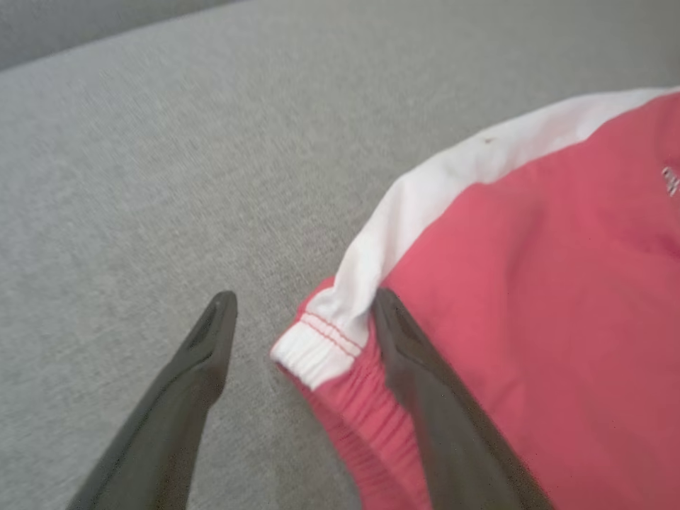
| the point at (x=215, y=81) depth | 18.1 cm |
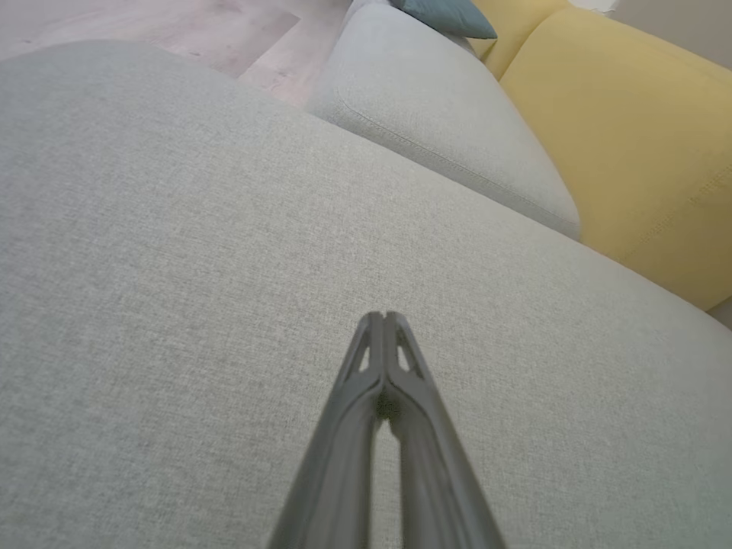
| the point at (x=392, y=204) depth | 33.2 cm |
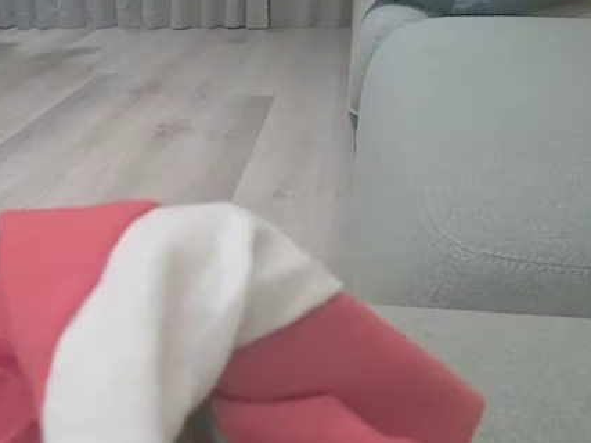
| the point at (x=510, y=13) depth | 160.2 cm |
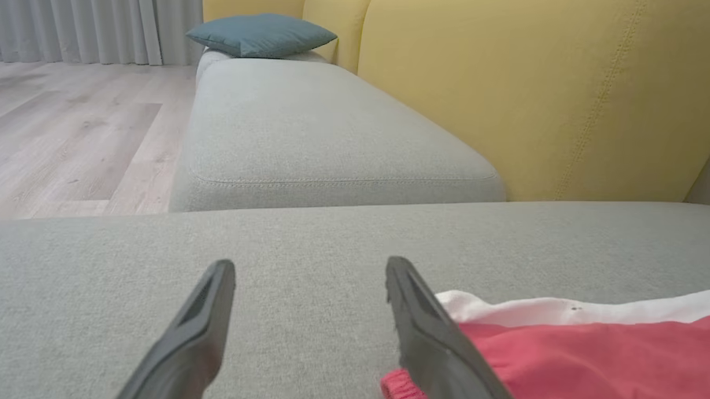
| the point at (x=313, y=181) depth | 57.7 cm |
